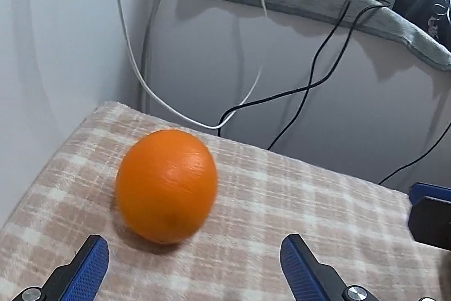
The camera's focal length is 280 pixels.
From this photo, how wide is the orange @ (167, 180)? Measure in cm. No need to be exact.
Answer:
Close to 6 cm.
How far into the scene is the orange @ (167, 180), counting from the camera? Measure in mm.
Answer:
Close to 146 mm.
